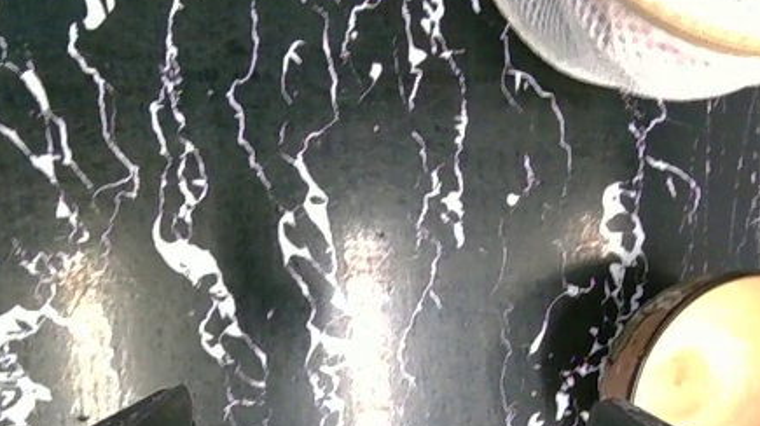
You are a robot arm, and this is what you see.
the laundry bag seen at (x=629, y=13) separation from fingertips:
16 cm
